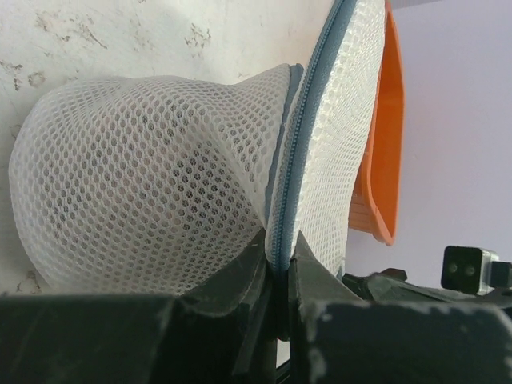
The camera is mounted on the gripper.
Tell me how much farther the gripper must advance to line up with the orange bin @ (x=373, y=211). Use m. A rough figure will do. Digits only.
0.21
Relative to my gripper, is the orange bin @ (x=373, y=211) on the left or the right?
right
